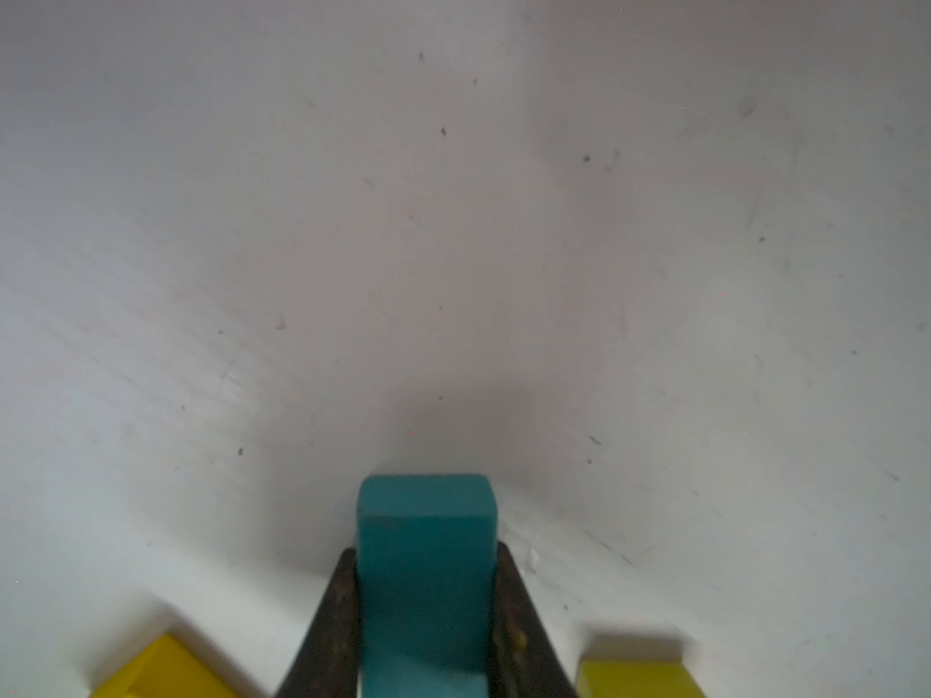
Euclidean distance, fingertips → the yellow block near (163, 672)? Report lengths in centimeters. Roughly is fine. Digits only. Answer: 6
